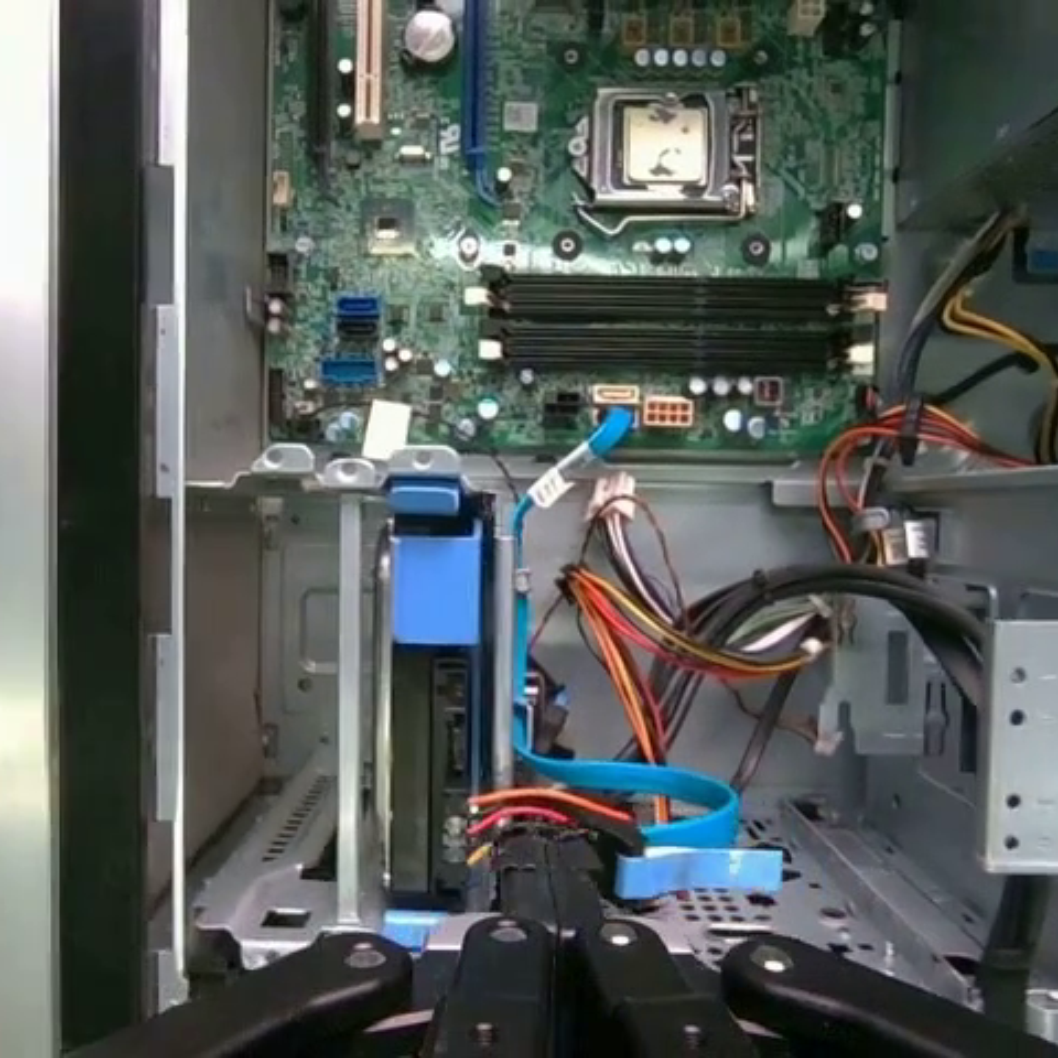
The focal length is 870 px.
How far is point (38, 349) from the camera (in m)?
0.373
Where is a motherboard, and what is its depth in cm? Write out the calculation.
Pixel: (558, 210)
Endpoints: (270, 229), (882, 229)
Size in the image = 882 - 270 = 612 px
Actual size ≈ 24.6 cm
Distance from the camera = focal length * actual size / size in the image = 870 * 24.6 / 612 = 35.0 cm
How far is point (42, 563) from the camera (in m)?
0.376
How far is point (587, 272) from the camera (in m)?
0.349
